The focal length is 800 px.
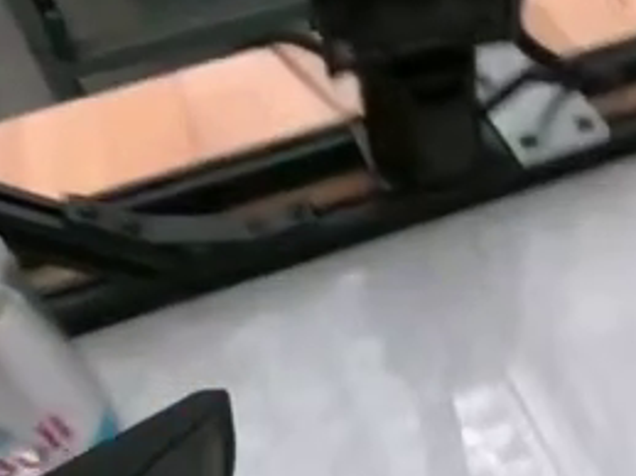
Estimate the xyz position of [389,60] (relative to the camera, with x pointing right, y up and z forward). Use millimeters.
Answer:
(30, 72, 329)

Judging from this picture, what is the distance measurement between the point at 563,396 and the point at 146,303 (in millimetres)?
194

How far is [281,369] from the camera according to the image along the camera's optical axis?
0.348 m

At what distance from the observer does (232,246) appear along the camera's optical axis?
0.369m

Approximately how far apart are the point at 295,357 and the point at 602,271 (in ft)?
0.474

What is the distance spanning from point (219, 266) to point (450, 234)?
0.363ft

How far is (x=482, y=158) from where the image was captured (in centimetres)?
38.4

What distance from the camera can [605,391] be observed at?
1.012ft

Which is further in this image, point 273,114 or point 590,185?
point 273,114

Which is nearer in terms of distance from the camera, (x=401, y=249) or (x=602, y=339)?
(x=602, y=339)

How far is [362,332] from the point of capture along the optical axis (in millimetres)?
354

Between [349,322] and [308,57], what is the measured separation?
0.212 metres

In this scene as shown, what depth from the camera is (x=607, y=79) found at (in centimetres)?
41.7

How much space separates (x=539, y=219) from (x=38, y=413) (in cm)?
24.5

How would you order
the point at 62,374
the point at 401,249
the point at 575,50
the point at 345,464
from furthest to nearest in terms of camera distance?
the point at 575,50 > the point at 401,249 > the point at 345,464 > the point at 62,374

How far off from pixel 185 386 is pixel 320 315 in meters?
0.067

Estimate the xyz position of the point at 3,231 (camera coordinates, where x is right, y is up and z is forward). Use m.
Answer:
(-0.122, 0.002, 0.332)

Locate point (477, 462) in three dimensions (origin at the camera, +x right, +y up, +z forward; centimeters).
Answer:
(6.2, -8.7, 29.9)

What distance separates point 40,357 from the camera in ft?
0.766

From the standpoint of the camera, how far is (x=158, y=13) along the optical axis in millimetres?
2015

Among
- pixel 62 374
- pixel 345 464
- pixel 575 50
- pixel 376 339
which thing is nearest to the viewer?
pixel 62 374

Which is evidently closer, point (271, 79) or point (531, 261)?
point (531, 261)

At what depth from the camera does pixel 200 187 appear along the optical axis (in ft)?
1.358
